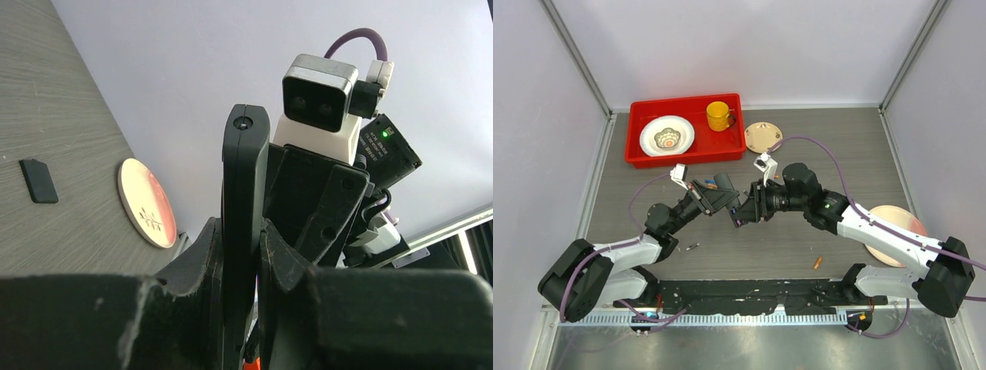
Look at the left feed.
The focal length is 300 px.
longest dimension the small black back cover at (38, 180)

around 2.4 inches

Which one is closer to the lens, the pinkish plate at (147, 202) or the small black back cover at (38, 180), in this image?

the small black back cover

